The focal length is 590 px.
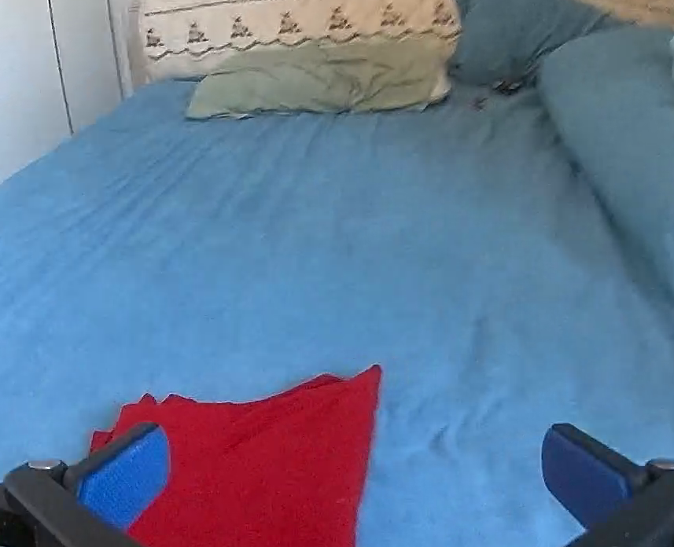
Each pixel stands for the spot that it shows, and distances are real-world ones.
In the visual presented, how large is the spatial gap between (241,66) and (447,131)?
72.1cm

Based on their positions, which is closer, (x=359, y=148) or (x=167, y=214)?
(x=167, y=214)

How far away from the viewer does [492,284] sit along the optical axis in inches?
28.41

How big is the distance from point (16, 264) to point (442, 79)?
3.667 feet

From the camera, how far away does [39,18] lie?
1.43 meters

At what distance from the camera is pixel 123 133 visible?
146.6 cm

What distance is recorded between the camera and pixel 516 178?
1020mm

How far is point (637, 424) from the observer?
0.48 m

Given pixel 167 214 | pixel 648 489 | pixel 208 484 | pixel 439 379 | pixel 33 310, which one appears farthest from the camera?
pixel 167 214

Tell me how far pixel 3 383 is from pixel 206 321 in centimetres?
26.6

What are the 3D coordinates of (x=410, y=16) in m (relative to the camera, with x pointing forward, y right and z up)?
(1.564, 0.206, 0.742)

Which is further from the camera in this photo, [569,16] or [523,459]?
[569,16]

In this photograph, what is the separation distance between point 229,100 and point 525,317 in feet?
3.47

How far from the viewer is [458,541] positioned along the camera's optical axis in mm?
397

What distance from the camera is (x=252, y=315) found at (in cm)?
71.0

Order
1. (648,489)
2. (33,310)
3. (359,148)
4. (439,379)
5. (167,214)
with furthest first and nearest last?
(359,148), (167,214), (33,310), (439,379), (648,489)

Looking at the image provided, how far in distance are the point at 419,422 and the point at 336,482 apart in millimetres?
109

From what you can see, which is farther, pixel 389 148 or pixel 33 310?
pixel 389 148

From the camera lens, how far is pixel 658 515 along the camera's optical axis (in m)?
0.07

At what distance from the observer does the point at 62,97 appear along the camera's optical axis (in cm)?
159.1

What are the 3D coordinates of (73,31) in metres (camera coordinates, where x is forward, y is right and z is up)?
(1.604, -0.831, 0.770)

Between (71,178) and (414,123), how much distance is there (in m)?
0.80

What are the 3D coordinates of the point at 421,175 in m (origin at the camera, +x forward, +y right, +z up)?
(1.076, 0.156, 0.184)
